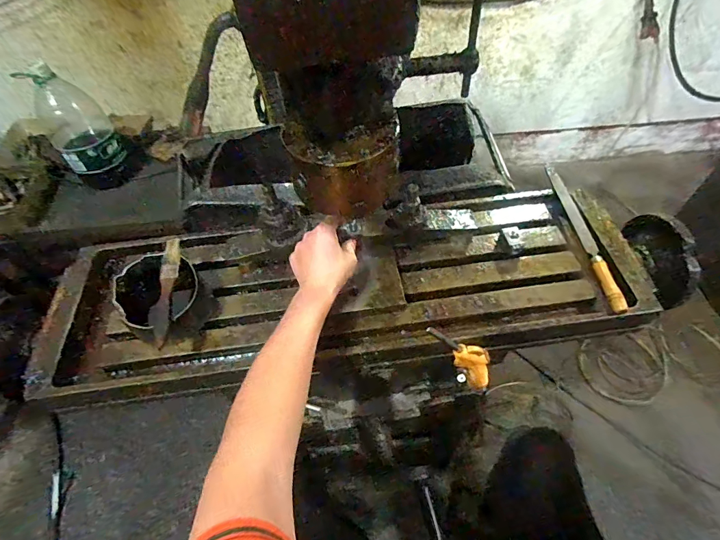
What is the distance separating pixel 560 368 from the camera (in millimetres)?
1378

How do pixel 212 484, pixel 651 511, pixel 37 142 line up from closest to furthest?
pixel 212 484, pixel 651 511, pixel 37 142

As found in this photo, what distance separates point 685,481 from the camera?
45.05 inches

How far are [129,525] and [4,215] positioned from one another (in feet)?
3.45

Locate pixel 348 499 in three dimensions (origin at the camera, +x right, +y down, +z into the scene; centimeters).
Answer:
(-1.7, 34.7, 58.6)

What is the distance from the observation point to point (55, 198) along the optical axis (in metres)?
1.43

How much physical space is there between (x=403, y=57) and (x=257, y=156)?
18.12 inches

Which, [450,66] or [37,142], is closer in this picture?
[450,66]

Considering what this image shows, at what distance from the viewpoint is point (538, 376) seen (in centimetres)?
133.6

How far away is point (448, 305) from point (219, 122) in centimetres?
147.8

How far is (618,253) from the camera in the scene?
56.1cm

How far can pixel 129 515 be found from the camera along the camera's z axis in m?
1.20

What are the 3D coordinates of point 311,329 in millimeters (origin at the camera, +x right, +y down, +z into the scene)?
(-50, 62, 404)

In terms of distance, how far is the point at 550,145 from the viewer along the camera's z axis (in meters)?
1.92

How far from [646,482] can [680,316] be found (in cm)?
63.9

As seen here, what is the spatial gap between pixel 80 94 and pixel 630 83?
2.09 metres

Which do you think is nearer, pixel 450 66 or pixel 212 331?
pixel 450 66

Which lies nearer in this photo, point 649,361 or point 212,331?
point 212,331

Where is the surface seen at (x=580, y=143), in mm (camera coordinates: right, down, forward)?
(1077, -617, 1912)

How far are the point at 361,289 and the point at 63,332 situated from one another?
0.41 m

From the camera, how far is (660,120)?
5.932ft

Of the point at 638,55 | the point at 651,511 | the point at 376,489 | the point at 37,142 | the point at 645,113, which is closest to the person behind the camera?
the point at 376,489

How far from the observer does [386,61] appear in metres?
0.36
